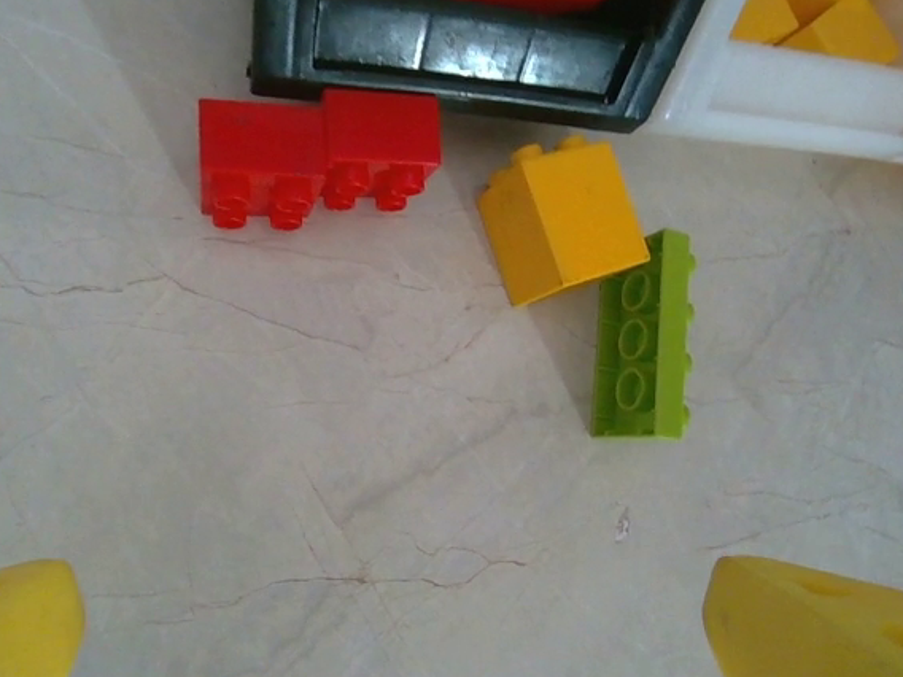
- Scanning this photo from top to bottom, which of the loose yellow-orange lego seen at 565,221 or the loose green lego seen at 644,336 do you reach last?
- the loose green lego
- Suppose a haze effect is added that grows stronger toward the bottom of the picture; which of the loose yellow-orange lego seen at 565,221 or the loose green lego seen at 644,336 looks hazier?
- the loose green lego
